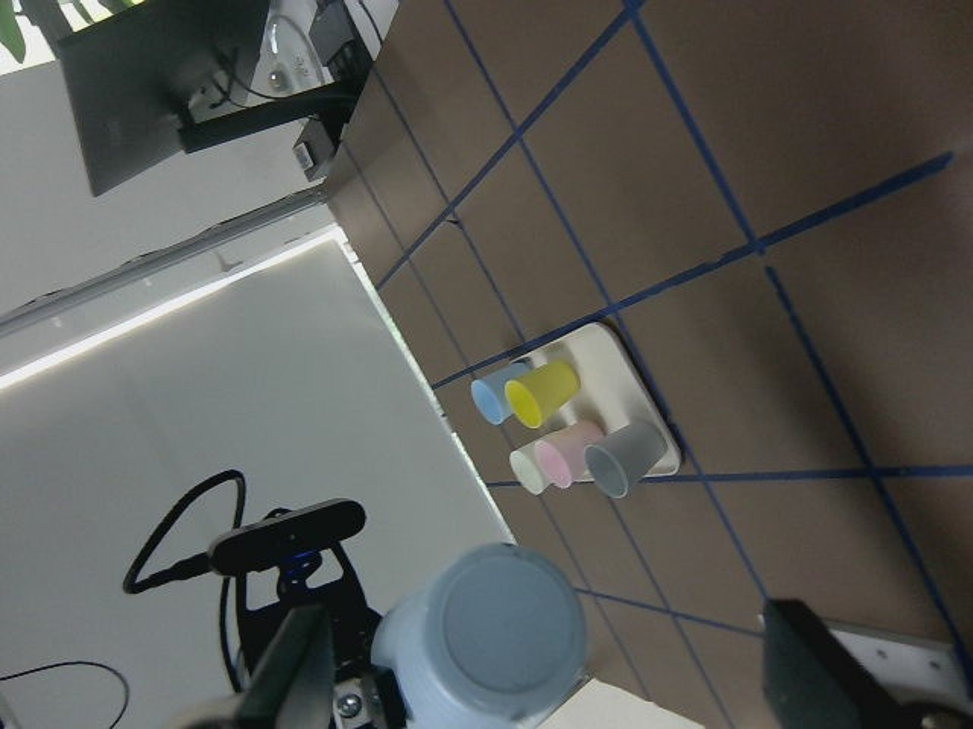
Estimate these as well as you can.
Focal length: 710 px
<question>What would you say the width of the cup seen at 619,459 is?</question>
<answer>About 65 millimeters.</answer>
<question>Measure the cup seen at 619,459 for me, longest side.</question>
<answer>About 103 millimeters.</answer>
